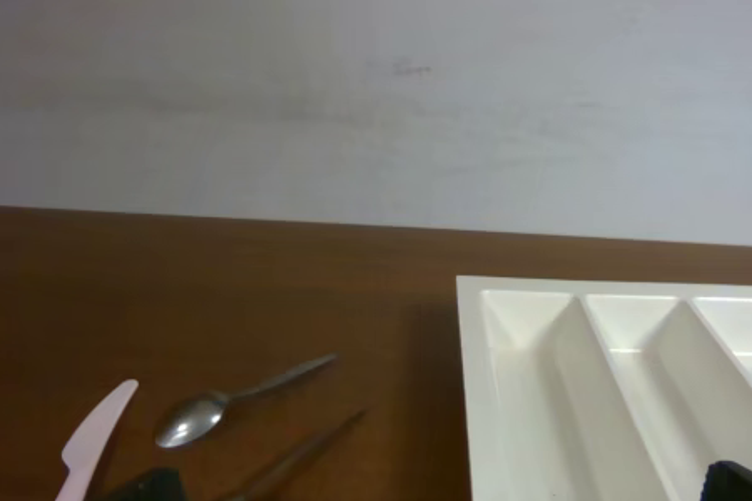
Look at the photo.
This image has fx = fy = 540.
[request] Suppose the metal spoon at [196, 416] slid a tiny bit right within the picture. Would its on-screen distance from the knife at [81, 456] grow?
Options: yes | no
[reply] yes
[request] Where should a highlight box go to cover the metal spoon at [196, 416], right or left?
Options: right | left
[reply] left
[request] If a tag for the gripper must sit beside it facing away from the knife at [81, 456], should it go on the gripper's right or left side?
Options: right | left
[reply] right
[request] If this photo were rotated 360 degrees, which side would the tray at [707, 366] be on, right or left?
Options: left | right
[reply] right
